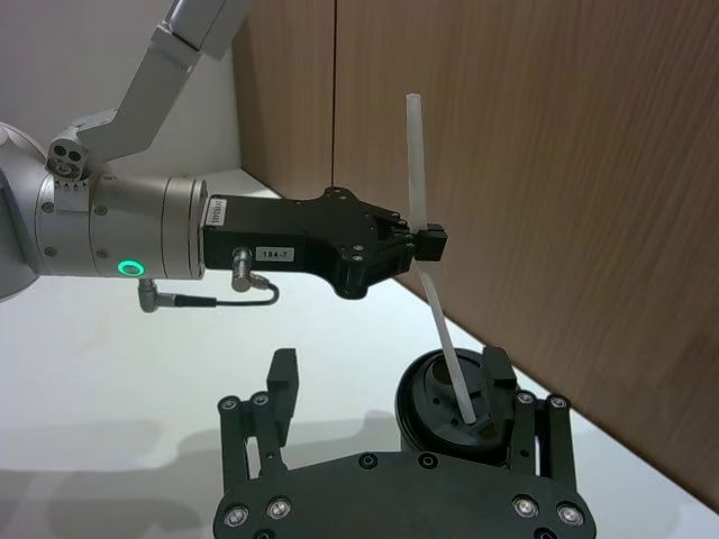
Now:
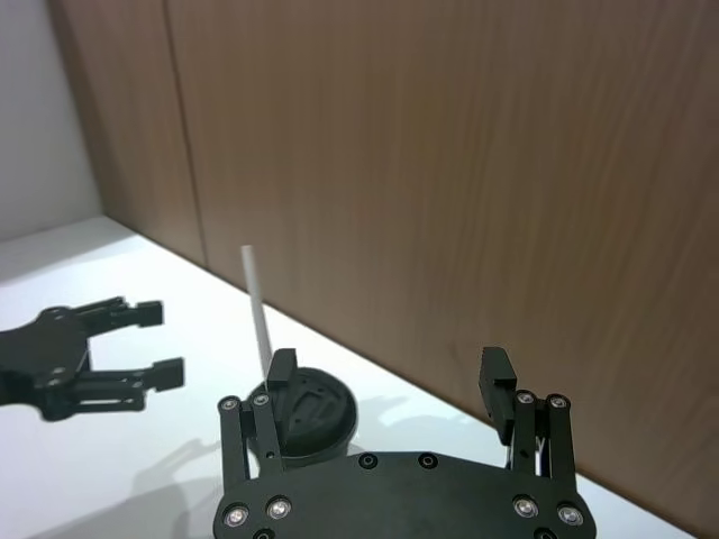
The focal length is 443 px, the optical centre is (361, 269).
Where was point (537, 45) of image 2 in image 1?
out of view
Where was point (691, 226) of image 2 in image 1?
out of view
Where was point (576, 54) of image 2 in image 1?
out of view
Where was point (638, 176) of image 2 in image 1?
out of view
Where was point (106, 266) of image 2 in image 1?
hidden
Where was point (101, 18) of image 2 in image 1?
out of view
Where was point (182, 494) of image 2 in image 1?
hidden
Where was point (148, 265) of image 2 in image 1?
hidden
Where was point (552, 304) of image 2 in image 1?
[700, 312]
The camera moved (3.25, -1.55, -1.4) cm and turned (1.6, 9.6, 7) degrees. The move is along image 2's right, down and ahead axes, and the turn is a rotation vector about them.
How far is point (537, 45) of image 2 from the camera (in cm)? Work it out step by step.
Match in image 1: out of view, so can't triangulate
Estimated depth ≈ 28.7 cm
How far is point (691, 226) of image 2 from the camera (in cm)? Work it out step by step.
Match in image 1: out of view, so can't triangulate
Estimated depth ≈ 27.6 cm
